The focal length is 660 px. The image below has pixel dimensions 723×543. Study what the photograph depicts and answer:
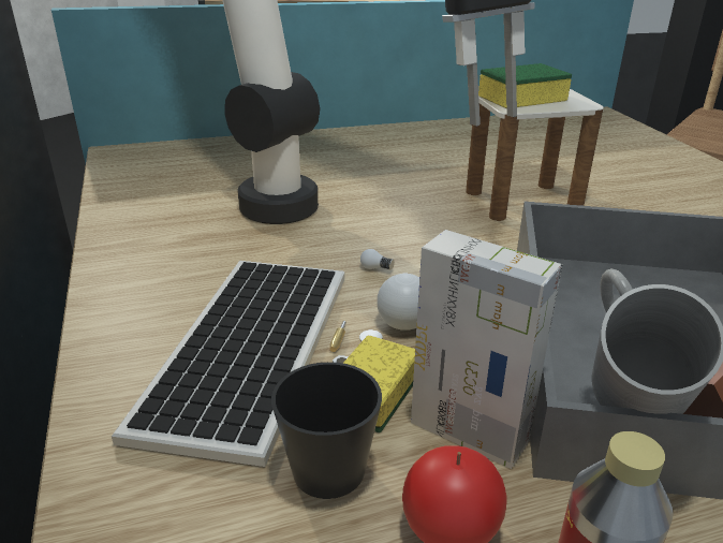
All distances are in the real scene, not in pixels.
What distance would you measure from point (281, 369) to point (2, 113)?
57.0 cm

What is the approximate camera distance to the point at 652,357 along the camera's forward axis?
0.54 metres

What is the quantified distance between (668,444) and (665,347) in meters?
0.09

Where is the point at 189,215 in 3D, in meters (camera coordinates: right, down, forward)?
(-0.242, -0.079, 0.937)

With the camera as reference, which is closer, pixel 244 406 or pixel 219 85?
pixel 244 406

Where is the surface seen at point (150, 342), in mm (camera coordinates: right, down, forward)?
(-214, 73, 675)

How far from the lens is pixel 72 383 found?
0.62 m

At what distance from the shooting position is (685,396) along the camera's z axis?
0.44 metres

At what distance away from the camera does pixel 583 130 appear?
2.956 ft

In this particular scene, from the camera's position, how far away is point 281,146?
882mm

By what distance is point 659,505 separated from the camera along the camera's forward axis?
362 millimetres

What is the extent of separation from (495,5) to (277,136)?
33.1 cm

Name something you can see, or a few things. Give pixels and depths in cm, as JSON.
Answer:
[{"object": "ball", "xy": [399, 301], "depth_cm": 66.0}, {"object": "keyboard", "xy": [234, 366], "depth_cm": 61.5}, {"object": "mug", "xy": [654, 347], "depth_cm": 54.5}, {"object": "sponge", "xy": [529, 85], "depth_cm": 87.2}]

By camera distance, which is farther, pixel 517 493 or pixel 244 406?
pixel 244 406

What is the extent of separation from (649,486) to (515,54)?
0.47m

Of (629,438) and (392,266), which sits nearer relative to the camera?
(629,438)

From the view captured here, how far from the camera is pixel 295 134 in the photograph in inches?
35.05

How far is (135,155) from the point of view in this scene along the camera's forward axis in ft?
3.74
